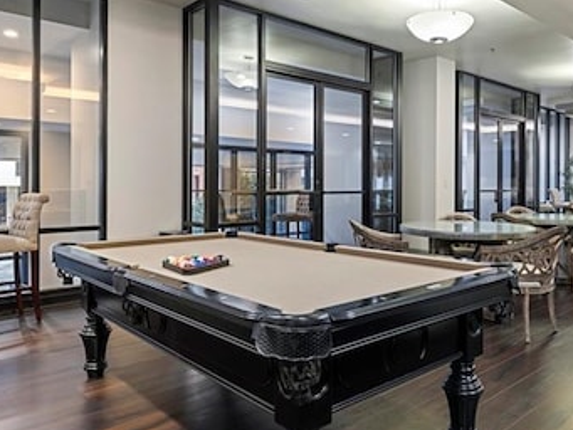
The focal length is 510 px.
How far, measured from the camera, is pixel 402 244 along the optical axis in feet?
12.1

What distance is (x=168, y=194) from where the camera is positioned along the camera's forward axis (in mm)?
5547

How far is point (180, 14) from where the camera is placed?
5.54m

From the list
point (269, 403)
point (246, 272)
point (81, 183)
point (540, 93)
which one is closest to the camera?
point (269, 403)

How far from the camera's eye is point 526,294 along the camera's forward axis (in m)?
3.74

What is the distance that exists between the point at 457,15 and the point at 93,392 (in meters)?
4.00

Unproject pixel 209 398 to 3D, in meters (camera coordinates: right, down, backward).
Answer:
(-0.40, 1.00, -2.86)

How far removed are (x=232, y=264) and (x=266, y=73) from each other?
346 cm

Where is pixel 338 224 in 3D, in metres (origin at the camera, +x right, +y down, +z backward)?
(0.71, 0.11, -6.59)

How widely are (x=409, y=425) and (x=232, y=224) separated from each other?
3.24 meters

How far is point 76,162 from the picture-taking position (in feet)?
17.0

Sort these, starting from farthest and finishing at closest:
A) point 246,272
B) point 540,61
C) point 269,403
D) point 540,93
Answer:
point 540,93 → point 540,61 → point 246,272 → point 269,403

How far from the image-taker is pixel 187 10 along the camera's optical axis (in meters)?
5.48

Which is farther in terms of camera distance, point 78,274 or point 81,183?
point 81,183

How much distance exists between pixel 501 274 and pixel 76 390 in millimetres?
2399

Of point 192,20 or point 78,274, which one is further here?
point 192,20

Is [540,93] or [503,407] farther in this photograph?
[540,93]

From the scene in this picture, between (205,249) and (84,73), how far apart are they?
2.97 meters

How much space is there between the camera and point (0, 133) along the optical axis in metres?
4.85

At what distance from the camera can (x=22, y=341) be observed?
3.98 metres

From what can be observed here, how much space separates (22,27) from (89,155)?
4.20 ft

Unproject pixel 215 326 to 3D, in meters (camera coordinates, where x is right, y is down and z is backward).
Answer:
(-0.23, 0.38, -1.79)

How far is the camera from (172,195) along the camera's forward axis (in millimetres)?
5560
